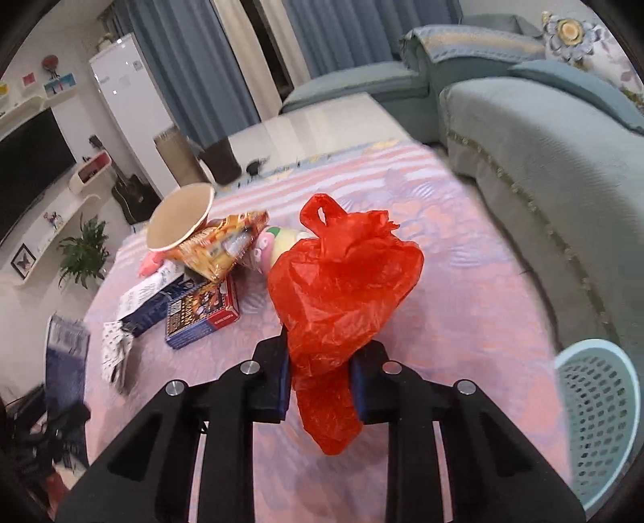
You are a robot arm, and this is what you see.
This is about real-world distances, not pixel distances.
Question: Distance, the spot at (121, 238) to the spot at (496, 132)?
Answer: 2456 mm.

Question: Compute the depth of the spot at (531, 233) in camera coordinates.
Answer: 462 mm.

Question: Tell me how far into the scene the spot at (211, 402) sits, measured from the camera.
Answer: 63 mm.

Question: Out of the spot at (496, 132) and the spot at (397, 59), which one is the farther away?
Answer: The spot at (397, 59).

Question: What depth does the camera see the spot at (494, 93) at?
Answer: 463 mm.

